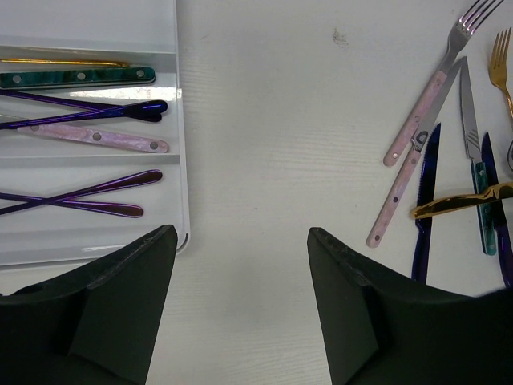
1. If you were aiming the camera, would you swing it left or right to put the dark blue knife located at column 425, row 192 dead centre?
right
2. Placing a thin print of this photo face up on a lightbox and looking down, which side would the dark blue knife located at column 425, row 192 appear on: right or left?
right
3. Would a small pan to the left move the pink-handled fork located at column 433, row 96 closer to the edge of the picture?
yes
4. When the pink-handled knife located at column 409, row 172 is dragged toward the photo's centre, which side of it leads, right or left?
left
